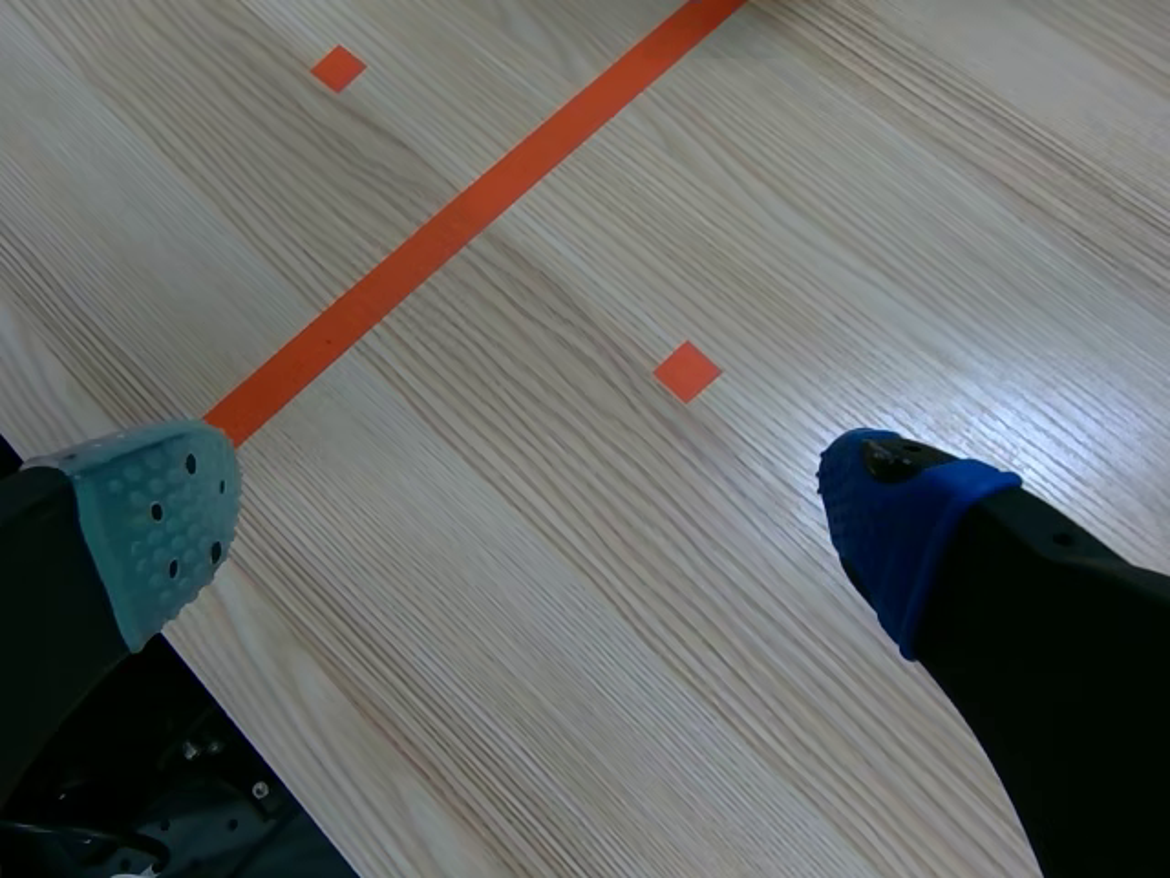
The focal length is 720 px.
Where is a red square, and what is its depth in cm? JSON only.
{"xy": [684, 370], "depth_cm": 28.4}
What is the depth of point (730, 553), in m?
0.264
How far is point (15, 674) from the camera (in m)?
0.071
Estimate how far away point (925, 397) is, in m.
0.279
